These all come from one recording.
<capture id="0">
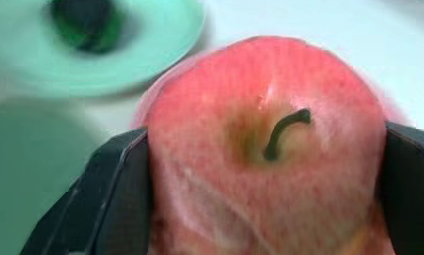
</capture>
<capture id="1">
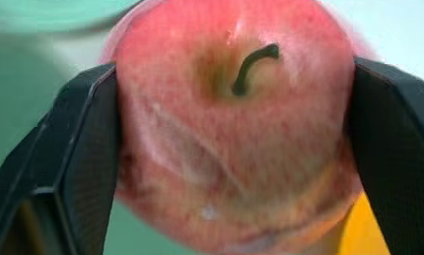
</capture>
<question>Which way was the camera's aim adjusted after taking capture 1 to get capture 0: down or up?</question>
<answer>Up</answer>
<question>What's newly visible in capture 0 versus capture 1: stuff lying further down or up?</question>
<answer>Up</answer>
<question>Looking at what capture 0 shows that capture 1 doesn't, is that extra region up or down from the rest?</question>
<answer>Up</answer>
